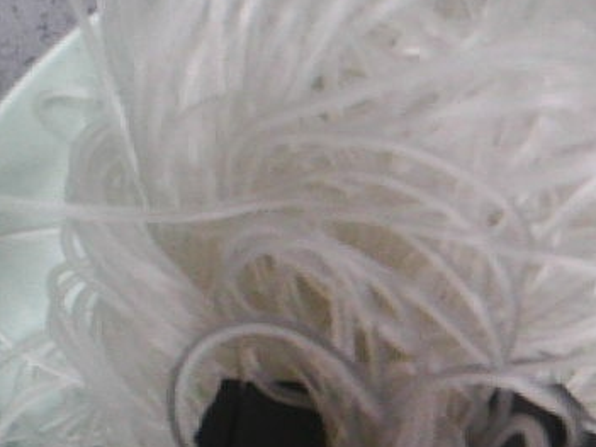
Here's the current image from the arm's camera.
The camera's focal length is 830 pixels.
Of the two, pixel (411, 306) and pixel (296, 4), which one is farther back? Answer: pixel (296, 4)
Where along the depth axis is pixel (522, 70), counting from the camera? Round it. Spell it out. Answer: twelve centimetres
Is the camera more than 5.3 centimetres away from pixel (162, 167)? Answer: yes
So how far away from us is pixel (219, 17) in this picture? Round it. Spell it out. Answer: thirteen centimetres
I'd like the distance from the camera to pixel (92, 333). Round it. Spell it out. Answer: fourteen centimetres
